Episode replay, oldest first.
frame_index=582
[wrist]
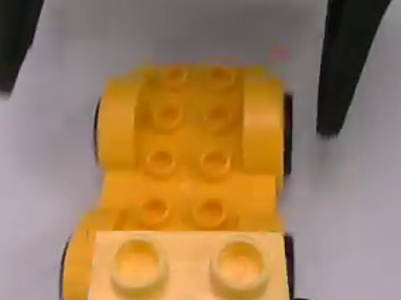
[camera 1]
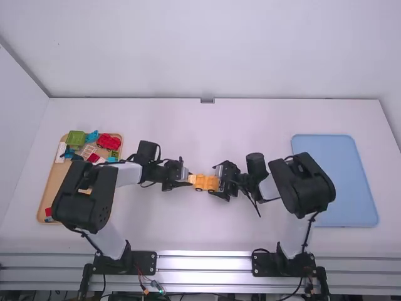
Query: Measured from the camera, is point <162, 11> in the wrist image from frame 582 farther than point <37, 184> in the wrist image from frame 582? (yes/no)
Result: yes
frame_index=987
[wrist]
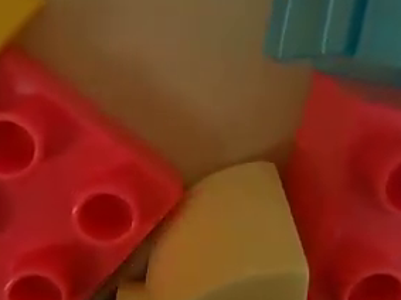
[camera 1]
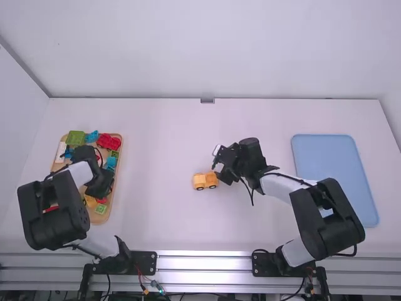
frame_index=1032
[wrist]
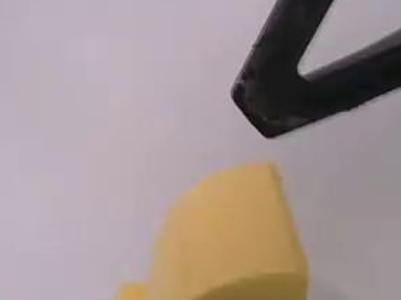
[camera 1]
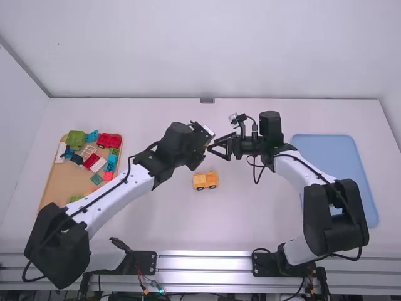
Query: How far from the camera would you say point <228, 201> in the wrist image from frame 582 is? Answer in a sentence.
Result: Measured from the camera, point <228, 201> in the wrist image from frame 582 is 15.5 cm away.
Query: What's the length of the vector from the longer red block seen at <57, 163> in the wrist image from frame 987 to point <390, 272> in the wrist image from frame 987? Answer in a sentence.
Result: distance from the longer red block seen at <57, 163> in the wrist image from frame 987 to point <390, 272> in the wrist image from frame 987 is roughly 4.7 cm
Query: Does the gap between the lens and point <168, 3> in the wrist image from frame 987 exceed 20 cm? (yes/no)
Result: no
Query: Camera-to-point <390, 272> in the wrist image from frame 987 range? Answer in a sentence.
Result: Along the camera's viewing axis, point <390, 272> in the wrist image from frame 987 is 7.4 cm out.
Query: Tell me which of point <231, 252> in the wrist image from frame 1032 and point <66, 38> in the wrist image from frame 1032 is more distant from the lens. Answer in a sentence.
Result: Between point <231, 252> in the wrist image from frame 1032 and point <66, 38> in the wrist image from frame 1032, the one lying at greater depth is point <66, 38> in the wrist image from frame 1032.
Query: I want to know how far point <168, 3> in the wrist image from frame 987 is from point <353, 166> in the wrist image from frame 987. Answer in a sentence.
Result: Between point <168, 3> in the wrist image from frame 987 and point <353, 166> in the wrist image from frame 987, the distance is 3.5 cm.
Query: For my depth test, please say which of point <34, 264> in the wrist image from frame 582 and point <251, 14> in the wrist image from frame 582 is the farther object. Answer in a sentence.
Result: Between point <34, 264> in the wrist image from frame 582 and point <251, 14> in the wrist image from frame 582, the object deeper in the scene is point <251, 14> in the wrist image from frame 582.
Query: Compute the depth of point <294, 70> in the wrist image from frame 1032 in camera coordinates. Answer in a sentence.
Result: The camera's distance to point <294, 70> in the wrist image from frame 1032 comes out to 11.8 cm.
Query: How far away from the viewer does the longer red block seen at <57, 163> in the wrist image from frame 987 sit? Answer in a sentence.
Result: In camera coordinates, the longer red block seen at <57, 163> in the wrist image from frame 987 has a depth of 7.7 cm.
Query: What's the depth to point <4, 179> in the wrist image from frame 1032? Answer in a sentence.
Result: Point <4, 179> in the wrist image from frame 1032 appears at a camera distance of 32.3 cm.
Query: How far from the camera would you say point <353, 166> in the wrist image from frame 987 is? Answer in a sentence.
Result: The camera's distance to point <353, 166> in the wrist image from frame 987 comes out to 7.2 cm.
